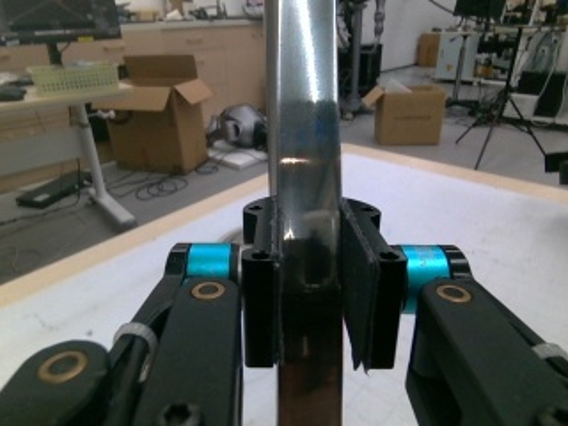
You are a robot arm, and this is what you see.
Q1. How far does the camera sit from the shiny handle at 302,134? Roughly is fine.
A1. around 10 centimeters

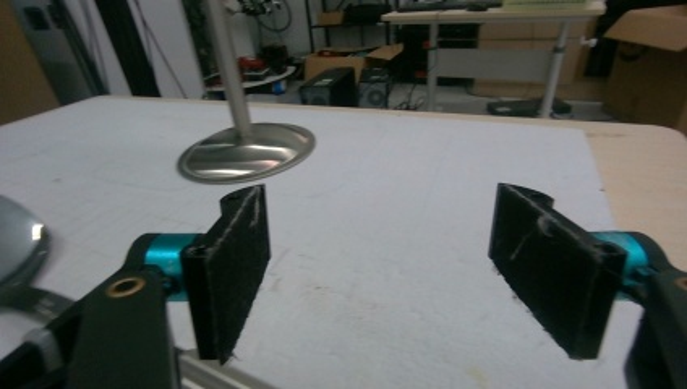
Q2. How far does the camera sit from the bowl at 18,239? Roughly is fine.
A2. around 24 centimeters

